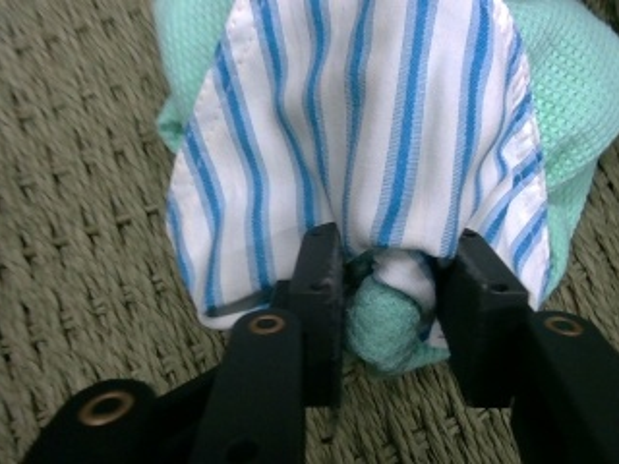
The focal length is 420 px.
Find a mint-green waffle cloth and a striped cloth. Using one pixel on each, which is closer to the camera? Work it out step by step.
Mint-green waffle cloth: at (592, 78), depth: about 11.6 cm
Striped cloth: at (362, 126), depth: about 8.2 cm
Compare the depths: 8.2 < 11.6
Answer: striped cloth
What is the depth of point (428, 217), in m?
0.082
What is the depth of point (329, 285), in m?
0.075
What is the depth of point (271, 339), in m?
0.067
